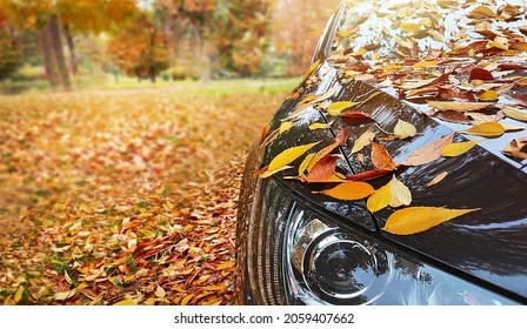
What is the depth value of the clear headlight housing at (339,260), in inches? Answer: 33.5 inches
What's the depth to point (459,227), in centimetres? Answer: 82.5 centimetres
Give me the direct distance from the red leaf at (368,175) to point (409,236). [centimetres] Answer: 10.8 centimetres
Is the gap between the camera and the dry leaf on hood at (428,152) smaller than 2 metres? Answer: Yes
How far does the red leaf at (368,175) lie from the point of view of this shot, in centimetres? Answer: 90.6 centimetres
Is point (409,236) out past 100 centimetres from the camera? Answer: No
